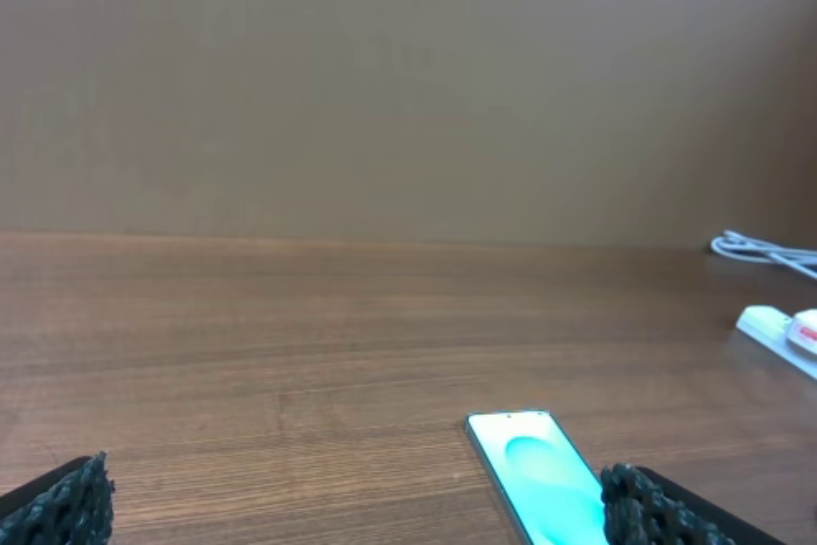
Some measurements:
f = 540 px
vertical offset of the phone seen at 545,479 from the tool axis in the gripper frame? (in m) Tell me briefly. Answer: You'd move 0.19 m down.
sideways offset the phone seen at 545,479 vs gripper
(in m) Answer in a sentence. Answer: Seen from the wrist camera, the phone seen at 545,479 is offset from the fingertips by 0.12 m to the right.
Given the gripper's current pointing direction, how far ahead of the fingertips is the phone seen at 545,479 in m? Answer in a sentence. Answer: The along-axis distance from the fingertips to the phone seen at 545,479 works out to 0.19 m.
